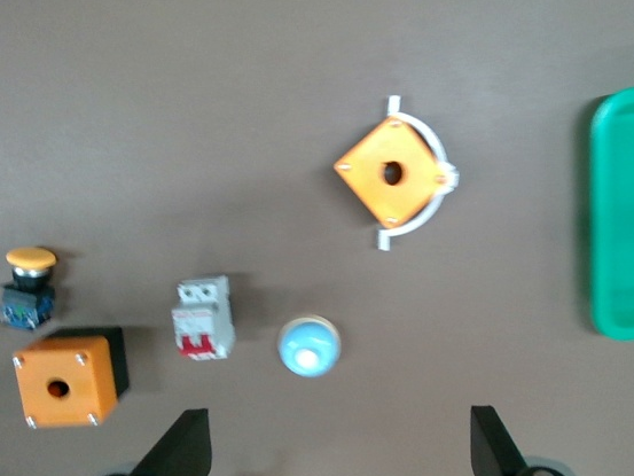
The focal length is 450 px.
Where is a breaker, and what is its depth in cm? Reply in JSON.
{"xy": [202, 315], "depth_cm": 41.4}
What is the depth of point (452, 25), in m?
0.426
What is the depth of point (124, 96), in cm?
42.7
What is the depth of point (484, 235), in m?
0.476
